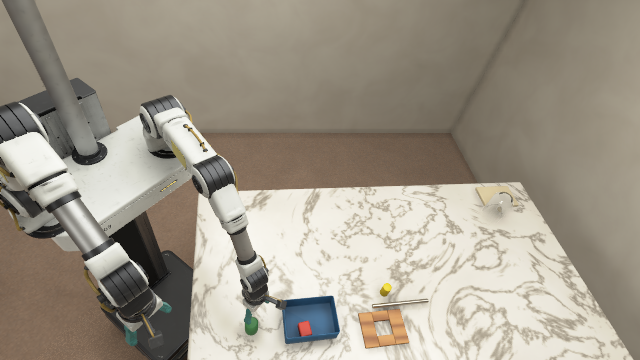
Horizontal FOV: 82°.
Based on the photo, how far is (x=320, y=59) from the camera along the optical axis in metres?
2.55

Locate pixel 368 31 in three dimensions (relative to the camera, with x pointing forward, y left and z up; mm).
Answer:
(2441, -321, 984)

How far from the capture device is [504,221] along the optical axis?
1.72 m

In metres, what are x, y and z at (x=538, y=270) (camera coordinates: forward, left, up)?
(1.567, -0.930, -0.385)

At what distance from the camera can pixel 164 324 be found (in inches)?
67.49

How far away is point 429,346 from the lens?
1.29 meters

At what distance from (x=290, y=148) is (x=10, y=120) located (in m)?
2.35

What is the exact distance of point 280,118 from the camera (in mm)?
2901

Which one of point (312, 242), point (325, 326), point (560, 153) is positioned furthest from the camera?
point (560, 153)

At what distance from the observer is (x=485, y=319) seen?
1.39m

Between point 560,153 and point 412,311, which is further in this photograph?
point 560,153

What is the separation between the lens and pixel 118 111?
2.62 meters

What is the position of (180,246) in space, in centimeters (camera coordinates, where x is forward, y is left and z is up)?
(224.4, 85.0, -40.5)

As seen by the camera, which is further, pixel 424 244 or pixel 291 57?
pixel 291 57

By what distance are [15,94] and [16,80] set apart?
0.12 m

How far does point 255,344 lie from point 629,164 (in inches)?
76.22

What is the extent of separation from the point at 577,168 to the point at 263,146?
6.810 feet

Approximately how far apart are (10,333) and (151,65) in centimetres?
166.3

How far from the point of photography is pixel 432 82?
9.374ft

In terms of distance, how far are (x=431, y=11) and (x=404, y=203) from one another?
1436 millimetres

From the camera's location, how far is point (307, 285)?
137.3 centimetres

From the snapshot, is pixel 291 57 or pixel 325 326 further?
pixel 291 57

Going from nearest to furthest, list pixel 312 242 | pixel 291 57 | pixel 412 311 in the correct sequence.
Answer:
pixel 412 311, pixel 312 242, pixel 291 57
